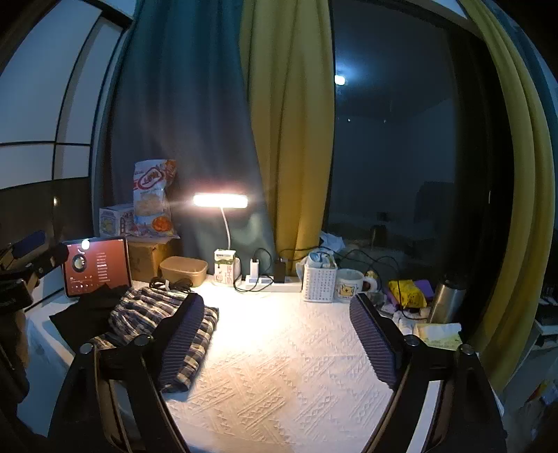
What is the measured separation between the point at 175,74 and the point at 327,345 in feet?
3.270

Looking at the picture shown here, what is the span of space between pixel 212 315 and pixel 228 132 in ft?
1.691

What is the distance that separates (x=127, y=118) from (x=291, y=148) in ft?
2.267

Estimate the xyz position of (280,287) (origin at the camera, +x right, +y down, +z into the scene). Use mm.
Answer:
(9, 164, 700)

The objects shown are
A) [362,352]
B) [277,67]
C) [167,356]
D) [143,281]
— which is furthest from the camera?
[143,281]

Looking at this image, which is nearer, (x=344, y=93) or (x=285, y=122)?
(x=285, y=122)

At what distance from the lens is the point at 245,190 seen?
0.608m

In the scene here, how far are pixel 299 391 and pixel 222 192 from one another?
54.0cm

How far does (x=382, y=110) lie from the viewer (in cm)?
72.5

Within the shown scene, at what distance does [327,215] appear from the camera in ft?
2.555

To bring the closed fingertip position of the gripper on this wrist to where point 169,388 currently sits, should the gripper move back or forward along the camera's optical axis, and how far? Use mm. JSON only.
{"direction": "forward", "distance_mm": 148}

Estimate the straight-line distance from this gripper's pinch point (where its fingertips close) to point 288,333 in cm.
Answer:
41.6

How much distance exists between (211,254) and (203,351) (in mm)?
425

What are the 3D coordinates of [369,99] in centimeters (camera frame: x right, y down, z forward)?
(38.9, -58.9, 71.5)

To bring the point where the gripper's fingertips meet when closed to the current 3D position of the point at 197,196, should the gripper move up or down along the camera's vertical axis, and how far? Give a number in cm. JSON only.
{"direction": "up", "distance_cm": 15.6}

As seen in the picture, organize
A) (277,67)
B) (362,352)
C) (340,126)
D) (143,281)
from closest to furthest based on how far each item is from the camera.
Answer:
(362,352) → (277,67) → (143,281) → (340,126)

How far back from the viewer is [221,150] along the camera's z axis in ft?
2.012

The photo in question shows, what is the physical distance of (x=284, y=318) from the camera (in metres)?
0.556

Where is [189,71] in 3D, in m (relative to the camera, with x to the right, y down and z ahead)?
(-0.313, -0.590, 0.541)

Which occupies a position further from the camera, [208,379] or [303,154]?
[303,154]

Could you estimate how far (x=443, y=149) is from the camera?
0.780 m

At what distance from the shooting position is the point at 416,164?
2.580ft

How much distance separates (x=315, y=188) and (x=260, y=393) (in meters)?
0.540

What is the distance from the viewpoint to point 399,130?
74.7 cm

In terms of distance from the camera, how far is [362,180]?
77.7 cm

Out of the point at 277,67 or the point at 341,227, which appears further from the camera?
the point at 341,227

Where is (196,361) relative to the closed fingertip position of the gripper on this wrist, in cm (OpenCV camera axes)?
(-15.9, 20.5, 21.9)
